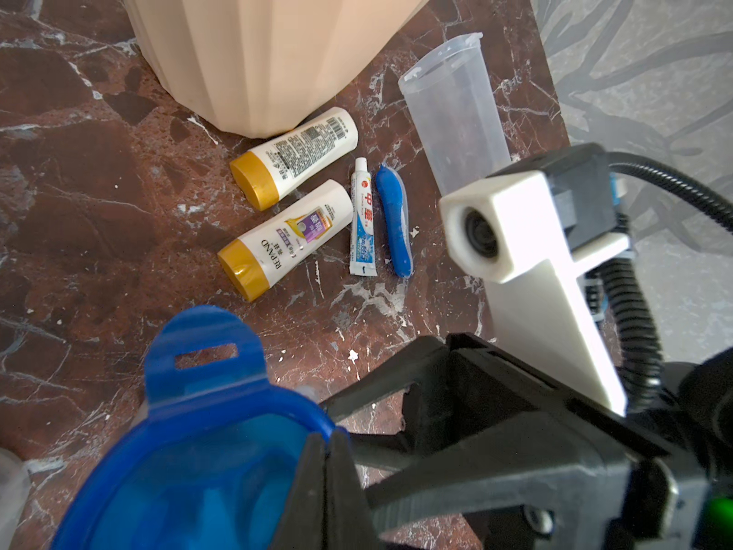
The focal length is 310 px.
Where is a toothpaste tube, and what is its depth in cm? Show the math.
Pixel: (362, 262)
Endpoints: (357, 158), (363, 275)
Apparent size = sqrt((363 - 357)^2 + (275 - 158)^2) = 117 px
Real size ≈ 10.6 cm
Depth = focal length * real size / apparent size = 310 * 10.6 / 117 = 28.1 cm
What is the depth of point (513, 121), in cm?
46.0
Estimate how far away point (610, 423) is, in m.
0.100
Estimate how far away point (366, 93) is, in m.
0.331
